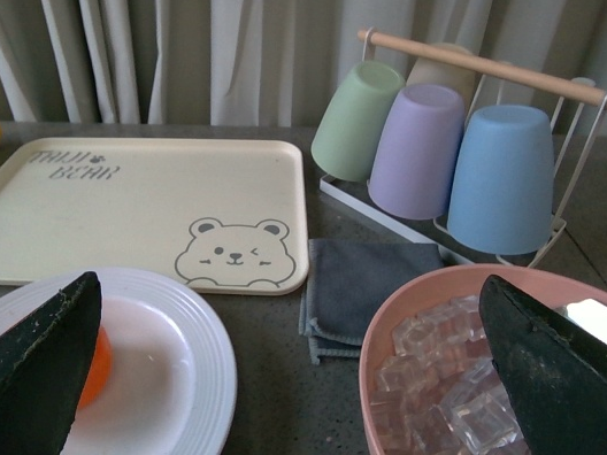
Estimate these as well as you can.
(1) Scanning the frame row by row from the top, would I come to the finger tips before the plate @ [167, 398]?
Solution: yes
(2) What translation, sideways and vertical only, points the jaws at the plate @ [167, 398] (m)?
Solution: left: 0.068 m / down: 0.219 m
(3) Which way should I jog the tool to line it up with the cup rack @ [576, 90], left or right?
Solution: right
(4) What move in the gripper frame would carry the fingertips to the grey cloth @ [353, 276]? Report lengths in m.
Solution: right: 0.080 m / down: 0.205 m / forward: 0.237 m
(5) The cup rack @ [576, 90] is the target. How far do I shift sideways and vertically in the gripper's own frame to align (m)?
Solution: right: 0.255 m / down: 0.049 m
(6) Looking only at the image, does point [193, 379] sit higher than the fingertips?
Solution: no
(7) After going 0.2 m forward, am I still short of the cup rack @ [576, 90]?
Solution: yes
